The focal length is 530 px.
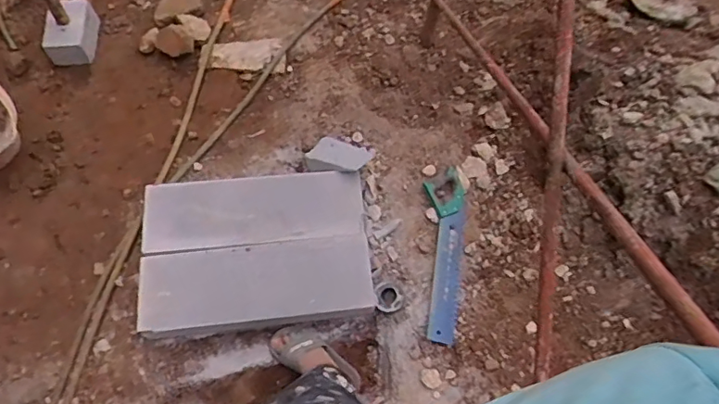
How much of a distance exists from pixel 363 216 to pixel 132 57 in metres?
1.032

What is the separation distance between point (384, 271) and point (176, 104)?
88.8 cm

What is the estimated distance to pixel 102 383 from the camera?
137.8 centimetres

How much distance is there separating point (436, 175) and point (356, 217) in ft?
0.959

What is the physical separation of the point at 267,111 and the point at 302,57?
0.240m

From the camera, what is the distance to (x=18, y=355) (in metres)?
1.426

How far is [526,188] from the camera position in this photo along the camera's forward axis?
156.8 cm

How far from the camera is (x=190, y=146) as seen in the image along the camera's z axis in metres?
1.634

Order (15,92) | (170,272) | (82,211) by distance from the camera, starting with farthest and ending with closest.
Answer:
(15,92)
(82,211)
(170,272)

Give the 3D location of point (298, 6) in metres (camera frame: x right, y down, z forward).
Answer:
(-0.218, -0.702, 1.896)

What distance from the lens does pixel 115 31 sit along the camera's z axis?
186.1cm

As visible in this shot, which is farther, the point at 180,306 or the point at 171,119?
the point at 171,119

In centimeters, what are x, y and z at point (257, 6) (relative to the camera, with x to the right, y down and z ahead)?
(-37.9, -72.2, 195.1)

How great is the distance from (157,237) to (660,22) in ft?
6.392

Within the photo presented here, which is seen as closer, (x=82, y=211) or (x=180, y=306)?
(x=180, y=306)

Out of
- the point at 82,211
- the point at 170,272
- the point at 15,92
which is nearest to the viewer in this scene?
the point at 170,272

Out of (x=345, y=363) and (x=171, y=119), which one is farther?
(x=171, y=119)

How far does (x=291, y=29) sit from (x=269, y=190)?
672mm

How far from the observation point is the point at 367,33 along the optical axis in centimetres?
186.7

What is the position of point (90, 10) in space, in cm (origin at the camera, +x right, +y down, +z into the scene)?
(-94.6, -67.3, 185.2)

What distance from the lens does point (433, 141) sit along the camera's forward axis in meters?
1.629

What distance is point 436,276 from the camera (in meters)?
1.431

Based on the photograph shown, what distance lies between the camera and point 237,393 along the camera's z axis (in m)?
1.345
